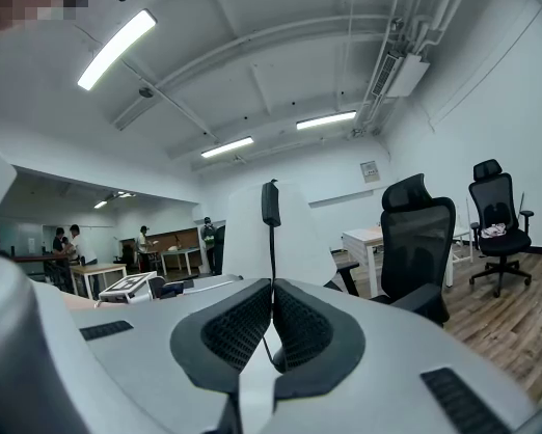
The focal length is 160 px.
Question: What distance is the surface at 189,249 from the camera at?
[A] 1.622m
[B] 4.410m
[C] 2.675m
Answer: B

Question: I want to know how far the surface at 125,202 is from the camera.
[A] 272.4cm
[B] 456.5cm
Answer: B

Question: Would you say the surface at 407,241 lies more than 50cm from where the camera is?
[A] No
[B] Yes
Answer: B

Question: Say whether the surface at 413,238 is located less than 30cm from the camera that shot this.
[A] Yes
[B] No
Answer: B

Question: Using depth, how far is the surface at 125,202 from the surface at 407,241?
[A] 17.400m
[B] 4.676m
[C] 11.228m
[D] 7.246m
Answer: D

